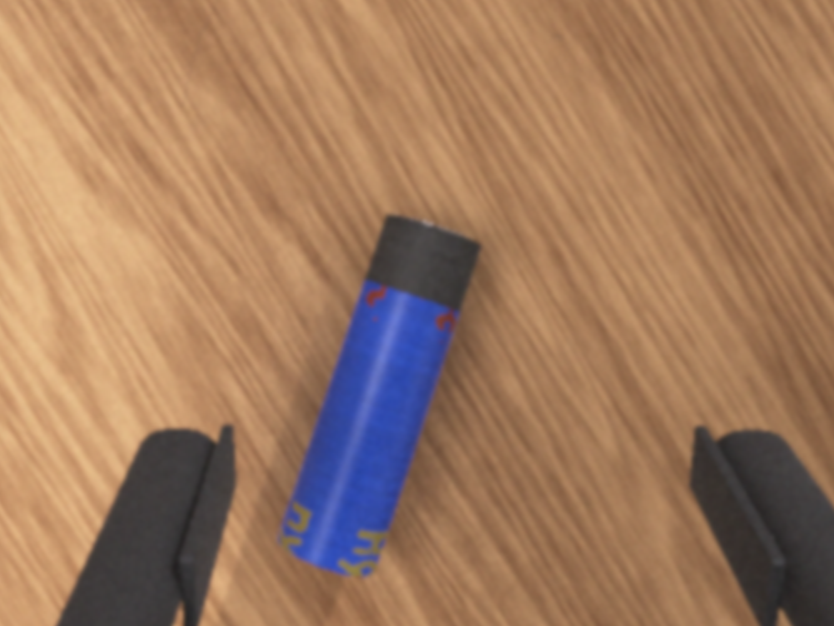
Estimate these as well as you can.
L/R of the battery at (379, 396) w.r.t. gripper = left
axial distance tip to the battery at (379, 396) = 1.5 in
